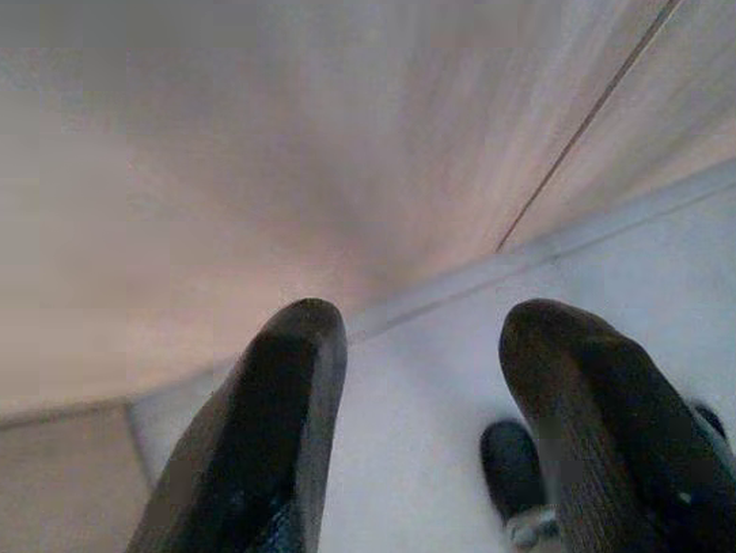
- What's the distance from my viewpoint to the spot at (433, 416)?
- 674mm
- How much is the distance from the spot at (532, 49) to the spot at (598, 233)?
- 549mm
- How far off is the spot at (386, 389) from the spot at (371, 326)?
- 79mm
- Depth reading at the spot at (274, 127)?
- 174mm
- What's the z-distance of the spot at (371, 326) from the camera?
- 692mm
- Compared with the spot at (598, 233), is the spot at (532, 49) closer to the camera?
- yes
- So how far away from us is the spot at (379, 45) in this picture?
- 155mm
